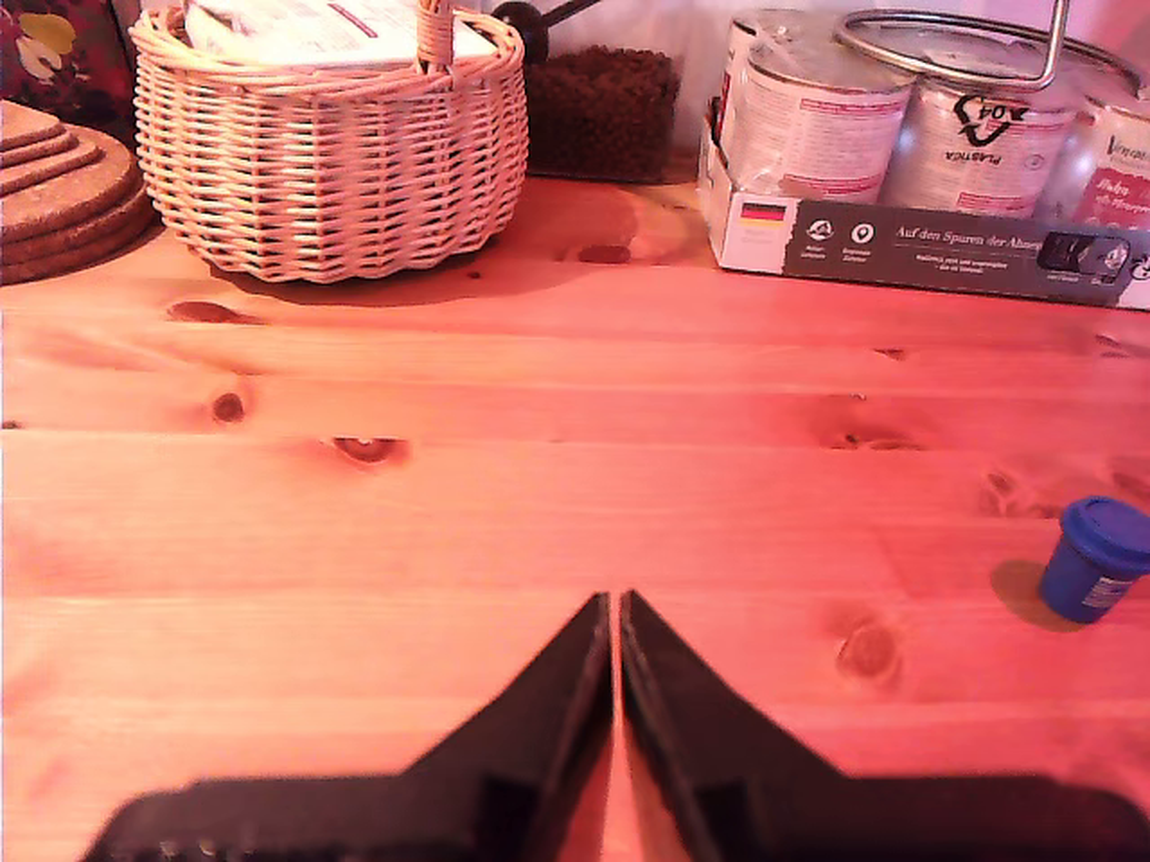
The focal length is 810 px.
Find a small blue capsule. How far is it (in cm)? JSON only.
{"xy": [1091, 559], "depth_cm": 28.0}
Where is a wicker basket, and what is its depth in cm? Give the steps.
Location: (333, 151)
Endpoints: (139, 153), (527, 135)
Span in pixels = sqrt((527 - 139)^2 + (153 - 135)^2) = 388 px
Physical span: about 19.4 cm
Distance from the camera = focal length * physical span / span in pixels = 810 * 19.4 / 388 = 40.5 cm
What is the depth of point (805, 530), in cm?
32.6
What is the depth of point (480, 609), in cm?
27.9
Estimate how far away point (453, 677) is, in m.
0.259
